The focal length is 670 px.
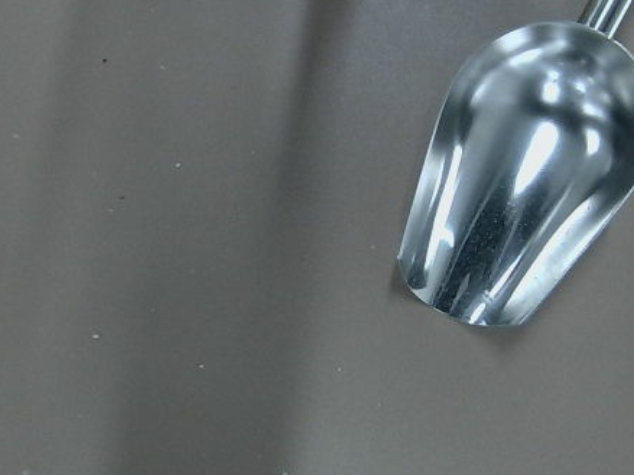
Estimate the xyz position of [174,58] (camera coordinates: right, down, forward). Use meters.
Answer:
(-0.074, -0.092, 0.347)

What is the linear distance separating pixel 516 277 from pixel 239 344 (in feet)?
0.454

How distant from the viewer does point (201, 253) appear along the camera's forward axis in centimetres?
33.8

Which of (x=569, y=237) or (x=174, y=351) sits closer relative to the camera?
(x=569, y=237)

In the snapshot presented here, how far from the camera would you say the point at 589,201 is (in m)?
0.303

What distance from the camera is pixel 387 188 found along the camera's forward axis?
33.7 centimetres

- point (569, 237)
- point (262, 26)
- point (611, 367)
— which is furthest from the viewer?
point (262, 26)

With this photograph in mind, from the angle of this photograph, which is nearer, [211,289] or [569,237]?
[569,237]

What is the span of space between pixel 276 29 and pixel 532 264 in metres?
0.175

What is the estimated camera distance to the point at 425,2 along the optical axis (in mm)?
343

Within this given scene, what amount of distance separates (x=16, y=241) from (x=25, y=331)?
1.78 inches

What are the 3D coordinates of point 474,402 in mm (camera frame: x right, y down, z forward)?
(77, 81, 326)

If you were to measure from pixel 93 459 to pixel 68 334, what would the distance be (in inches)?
2.46

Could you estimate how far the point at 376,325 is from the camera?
33.1cm

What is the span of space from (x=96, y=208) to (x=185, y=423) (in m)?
0.117

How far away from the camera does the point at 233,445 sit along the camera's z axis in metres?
0.330

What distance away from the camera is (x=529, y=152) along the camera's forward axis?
30.9cm

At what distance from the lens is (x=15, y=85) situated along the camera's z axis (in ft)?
1.148

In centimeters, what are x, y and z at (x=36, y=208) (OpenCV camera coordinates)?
(-14.2, -1.5, 34.4)

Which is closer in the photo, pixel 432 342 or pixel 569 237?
pixel 569 237

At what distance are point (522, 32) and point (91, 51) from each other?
21.5 centimetres

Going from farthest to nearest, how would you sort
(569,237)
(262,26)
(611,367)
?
(262,26) > (611,367) > (569,237)

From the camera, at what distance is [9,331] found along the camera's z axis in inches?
13.38
